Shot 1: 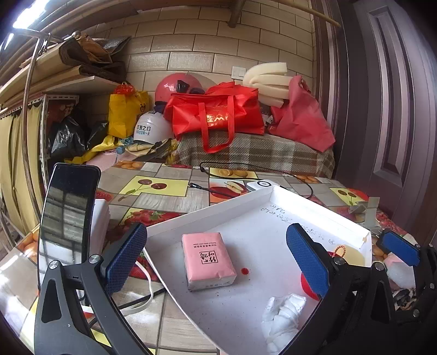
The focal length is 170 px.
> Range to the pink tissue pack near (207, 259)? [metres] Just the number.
0.166
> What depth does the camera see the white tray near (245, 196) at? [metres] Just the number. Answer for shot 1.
0.306
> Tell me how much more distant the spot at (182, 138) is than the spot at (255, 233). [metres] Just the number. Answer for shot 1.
0.400
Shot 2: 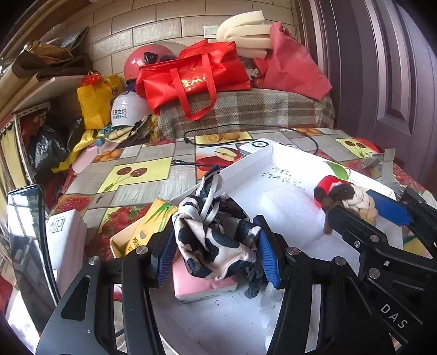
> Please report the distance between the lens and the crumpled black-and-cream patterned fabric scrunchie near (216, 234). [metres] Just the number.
0.086
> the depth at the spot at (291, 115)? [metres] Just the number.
0.568
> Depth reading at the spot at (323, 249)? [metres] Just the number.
0.147
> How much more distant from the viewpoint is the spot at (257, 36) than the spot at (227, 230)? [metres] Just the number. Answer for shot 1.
0.508
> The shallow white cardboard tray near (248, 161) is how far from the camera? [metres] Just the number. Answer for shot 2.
0.256
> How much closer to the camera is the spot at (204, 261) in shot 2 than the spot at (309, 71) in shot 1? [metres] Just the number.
0.762
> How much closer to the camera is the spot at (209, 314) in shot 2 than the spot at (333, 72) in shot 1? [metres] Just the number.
0.513
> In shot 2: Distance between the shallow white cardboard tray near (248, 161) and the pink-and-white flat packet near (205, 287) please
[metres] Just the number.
0.193
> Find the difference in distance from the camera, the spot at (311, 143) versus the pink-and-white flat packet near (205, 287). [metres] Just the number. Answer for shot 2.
0.298
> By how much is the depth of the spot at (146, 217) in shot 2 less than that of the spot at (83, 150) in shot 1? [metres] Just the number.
0.487
